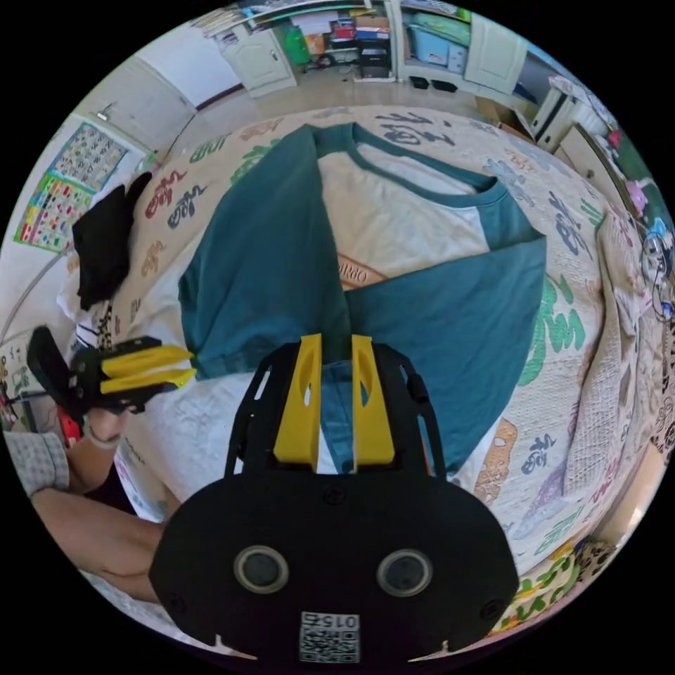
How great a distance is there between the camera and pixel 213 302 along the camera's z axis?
19.9 cm

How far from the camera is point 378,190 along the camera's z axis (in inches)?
7.15

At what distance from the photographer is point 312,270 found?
18.7 centimetres

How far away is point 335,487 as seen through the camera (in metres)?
0.046

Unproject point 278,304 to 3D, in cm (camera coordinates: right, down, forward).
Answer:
(-6.0, -4.0, 19.0)

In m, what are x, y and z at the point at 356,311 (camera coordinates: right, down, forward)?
(0.017, -0.031, 0.186)

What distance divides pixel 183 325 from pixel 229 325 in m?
0.087

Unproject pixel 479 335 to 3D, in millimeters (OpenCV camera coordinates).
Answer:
(140, -9, 168)

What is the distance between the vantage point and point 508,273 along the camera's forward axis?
6.10 inches

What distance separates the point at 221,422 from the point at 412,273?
278 mm

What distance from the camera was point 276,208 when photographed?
190 mm

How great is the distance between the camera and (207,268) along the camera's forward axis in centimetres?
19.5

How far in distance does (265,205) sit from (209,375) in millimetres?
214

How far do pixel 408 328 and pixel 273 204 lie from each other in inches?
8.02

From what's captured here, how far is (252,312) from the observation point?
0.637 ft

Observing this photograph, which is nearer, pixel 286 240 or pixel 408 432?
pixel 408 432

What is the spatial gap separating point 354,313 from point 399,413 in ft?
0.418

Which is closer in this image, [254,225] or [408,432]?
[408,432]

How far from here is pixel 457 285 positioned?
0.556ft

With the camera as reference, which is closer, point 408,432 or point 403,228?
point 408,432

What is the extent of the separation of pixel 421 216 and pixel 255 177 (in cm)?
20.9
